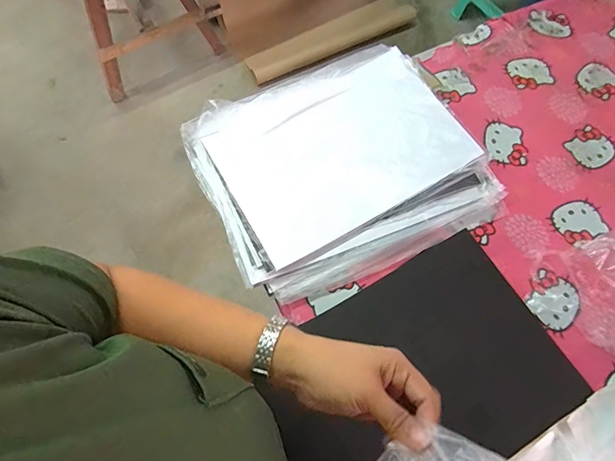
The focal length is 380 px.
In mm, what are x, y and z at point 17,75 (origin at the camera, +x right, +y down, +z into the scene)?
(-1228, -655, 1621)

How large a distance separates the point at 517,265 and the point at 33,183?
1628 millimetres

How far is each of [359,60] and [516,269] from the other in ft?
1.435

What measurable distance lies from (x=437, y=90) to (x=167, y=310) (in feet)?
1.947

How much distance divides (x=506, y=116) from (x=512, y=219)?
0.199m

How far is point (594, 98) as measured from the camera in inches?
26.88

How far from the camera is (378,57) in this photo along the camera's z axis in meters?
0.677

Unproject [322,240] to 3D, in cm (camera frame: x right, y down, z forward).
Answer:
(2.1, 1.4, 56.2)

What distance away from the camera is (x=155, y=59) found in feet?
5.224

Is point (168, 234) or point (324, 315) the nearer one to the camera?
point (324, 315)

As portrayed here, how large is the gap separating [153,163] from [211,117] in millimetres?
973

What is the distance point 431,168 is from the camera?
60.0 cm

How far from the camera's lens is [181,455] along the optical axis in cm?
21.8

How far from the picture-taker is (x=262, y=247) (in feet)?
1.795

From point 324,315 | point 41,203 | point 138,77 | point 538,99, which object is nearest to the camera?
point 324,315

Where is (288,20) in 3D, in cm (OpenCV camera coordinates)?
(-9.0, -98.5, 179.9)

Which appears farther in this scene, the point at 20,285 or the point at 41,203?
the point at 41,203

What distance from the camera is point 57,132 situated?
1.531 metres

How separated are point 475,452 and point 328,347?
12.8cm

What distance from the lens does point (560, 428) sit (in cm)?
48.3

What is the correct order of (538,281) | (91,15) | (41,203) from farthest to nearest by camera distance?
1. (41,203)
2. (91,15)
3. (538,281)

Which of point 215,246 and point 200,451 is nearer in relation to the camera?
point 200,451

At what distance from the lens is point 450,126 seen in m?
0.625
